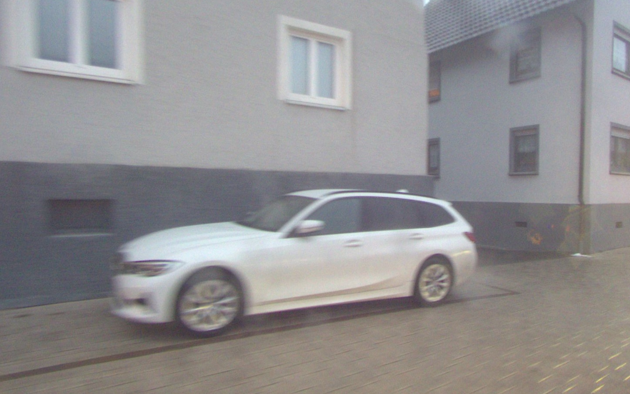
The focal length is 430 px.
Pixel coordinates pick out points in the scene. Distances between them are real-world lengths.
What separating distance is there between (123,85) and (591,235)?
11299mm

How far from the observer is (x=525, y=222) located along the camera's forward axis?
12730mm

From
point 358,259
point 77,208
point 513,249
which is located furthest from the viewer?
point 513,249

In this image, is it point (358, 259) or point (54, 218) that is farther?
point (54, 218)

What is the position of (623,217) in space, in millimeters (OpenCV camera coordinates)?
(8831, 562, 11684)

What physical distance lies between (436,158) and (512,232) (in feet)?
14.2

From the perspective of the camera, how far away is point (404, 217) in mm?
5203

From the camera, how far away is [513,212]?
1291 centimetres

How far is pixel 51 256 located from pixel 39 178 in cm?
92

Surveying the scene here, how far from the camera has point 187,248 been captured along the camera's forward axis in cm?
422

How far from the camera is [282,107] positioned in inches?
272

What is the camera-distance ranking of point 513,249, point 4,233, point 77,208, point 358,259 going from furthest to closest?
1. point 513,249
2. point 77,208
3. point 4,233
4. point 358,259

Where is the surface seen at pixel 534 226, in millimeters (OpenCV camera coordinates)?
(6505, 840, 12302)

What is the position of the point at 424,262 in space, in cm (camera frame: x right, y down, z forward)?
(139, 80, 537)

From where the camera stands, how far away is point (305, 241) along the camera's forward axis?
467cm

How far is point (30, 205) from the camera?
5431 millimetres

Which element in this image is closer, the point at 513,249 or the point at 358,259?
the point at 358,259

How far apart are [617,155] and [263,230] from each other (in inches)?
480

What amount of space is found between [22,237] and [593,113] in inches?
491

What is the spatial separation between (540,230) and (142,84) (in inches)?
436

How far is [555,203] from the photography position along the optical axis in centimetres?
1174

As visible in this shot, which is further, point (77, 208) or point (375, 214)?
point (77, 208)

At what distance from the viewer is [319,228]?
4719 millimetres
